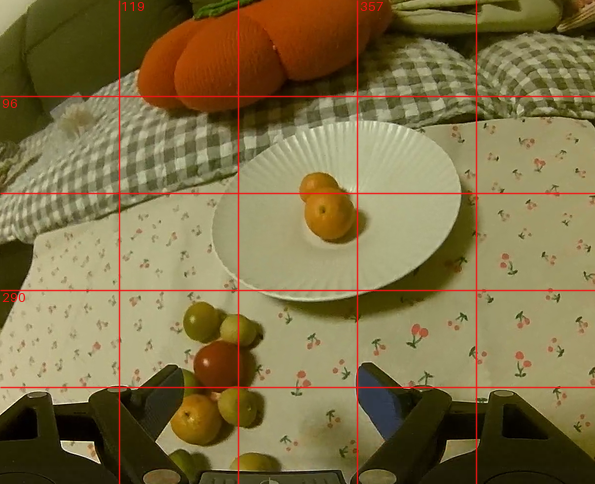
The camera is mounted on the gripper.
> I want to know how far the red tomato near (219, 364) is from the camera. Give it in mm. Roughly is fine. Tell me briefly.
Its depth is about 243 mm.
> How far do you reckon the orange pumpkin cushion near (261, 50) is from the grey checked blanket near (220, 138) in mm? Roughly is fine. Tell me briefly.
Just about 119 mm.
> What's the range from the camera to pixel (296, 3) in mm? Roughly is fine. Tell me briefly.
Depth: 358 mm.
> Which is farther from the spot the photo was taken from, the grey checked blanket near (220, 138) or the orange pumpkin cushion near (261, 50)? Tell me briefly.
It would be the grey checked blanket.
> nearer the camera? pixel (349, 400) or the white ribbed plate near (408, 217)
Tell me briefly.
Should be pixel (349, 400).
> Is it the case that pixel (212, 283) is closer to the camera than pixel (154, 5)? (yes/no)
Yes
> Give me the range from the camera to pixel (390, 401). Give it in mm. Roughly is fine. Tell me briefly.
Its depth is about 96 mm.
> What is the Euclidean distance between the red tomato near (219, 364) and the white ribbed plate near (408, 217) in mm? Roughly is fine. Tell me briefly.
My estimate is 185 mm.
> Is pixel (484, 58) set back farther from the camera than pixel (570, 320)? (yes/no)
Yes
